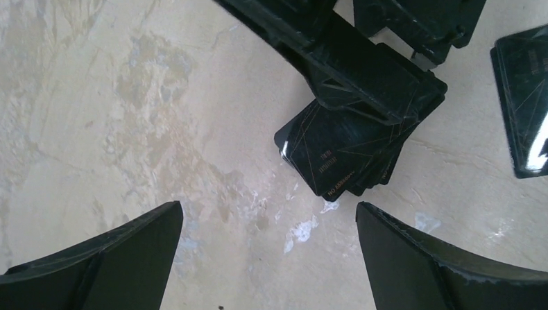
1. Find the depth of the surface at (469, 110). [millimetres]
191
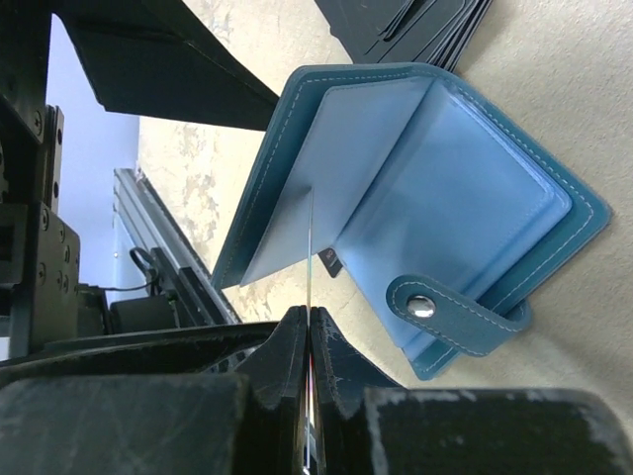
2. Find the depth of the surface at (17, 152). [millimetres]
131
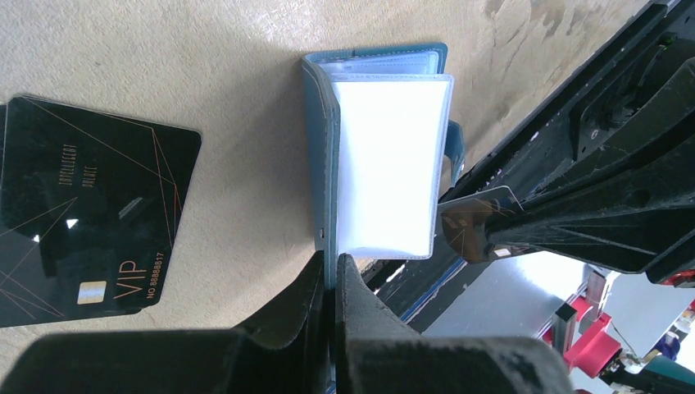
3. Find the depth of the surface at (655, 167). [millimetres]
145
